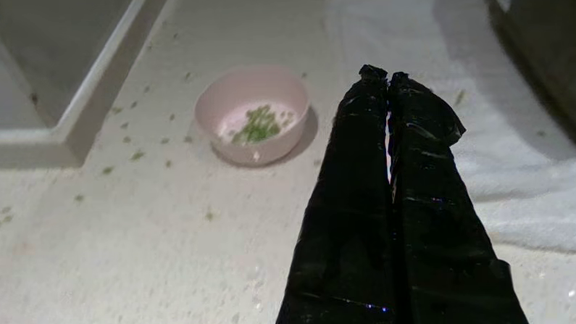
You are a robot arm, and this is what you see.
Query: How wide should I open the fingers to get around the small pink bowl (centimeters)? Digits only.
Result: 11.9
Query: Give the depth of the small pink bowl relative to the camera. I need it in centimeters. Digits only.
Result: 53.8
